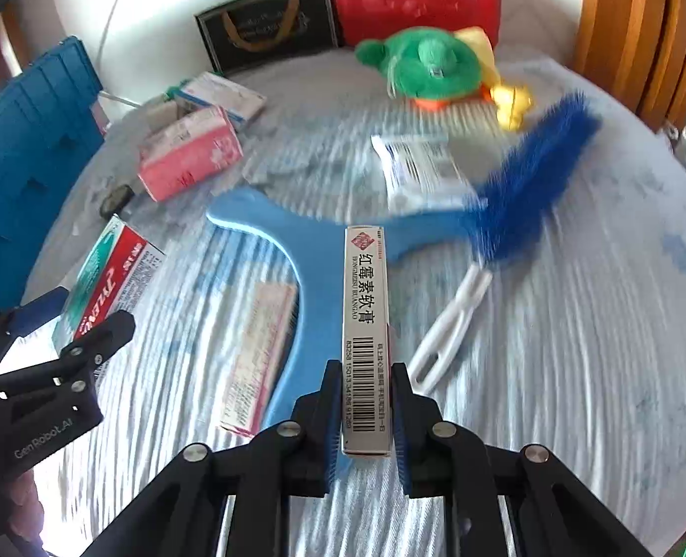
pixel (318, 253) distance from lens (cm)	21.1
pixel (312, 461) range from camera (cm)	6.7
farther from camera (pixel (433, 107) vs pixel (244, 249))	pixel (433, 107)
